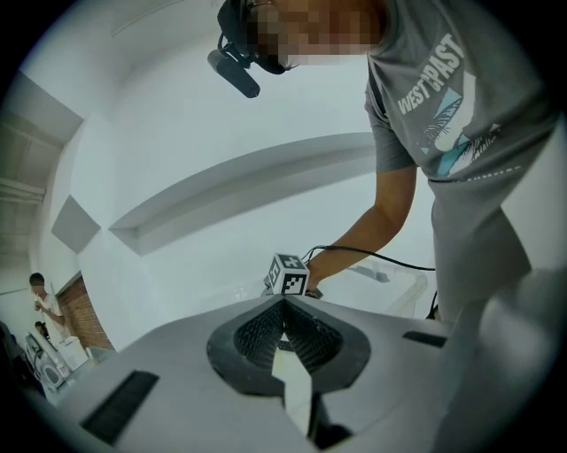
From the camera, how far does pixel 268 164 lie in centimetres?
51.6

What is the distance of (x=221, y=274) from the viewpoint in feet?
1.736

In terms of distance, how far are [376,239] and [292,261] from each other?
0.201 metres

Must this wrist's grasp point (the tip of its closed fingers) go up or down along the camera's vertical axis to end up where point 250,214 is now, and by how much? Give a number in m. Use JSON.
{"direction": "up", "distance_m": 0.103}

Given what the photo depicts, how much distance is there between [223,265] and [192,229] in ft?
0.684

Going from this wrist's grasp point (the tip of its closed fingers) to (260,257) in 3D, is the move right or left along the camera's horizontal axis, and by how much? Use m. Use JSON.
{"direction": "left", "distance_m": 0.106}

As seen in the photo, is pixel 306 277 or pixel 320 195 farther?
pixel 320 195

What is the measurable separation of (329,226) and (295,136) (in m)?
0.407

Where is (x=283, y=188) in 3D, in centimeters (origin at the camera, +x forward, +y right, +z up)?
(57.3, -0.3, 16.9)

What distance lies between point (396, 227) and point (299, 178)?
0.435 meters

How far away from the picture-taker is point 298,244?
0.583 meters

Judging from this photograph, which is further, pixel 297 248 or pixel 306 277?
pixel 297 248

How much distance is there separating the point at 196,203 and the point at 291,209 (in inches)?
16.41

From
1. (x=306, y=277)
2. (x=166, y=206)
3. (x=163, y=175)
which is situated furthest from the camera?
(x=166, y=206)

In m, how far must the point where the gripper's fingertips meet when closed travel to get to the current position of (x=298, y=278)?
0.151

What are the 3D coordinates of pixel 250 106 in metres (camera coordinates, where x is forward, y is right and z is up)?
(0.364, -0.116, 0.416)

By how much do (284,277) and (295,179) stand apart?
0.463 meters

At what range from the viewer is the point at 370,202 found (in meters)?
0.647

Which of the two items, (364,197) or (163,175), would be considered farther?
(364,197)

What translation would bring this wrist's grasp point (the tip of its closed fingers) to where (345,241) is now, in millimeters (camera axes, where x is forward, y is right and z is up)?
(192, 141, 16)

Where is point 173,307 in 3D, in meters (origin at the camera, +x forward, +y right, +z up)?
(0.481, -0.539, -0.398)

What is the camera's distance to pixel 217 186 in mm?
528

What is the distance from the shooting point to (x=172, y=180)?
13.99 inches

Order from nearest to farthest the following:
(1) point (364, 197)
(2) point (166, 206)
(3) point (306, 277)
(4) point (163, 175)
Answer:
(3) point (306, 277), (4) point (163, 175), (2) point (166, 206), (1) point (364, 197)

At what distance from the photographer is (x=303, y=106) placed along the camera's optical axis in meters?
0.395

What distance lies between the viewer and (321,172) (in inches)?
23.63

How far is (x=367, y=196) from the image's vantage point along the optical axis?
2.108ft
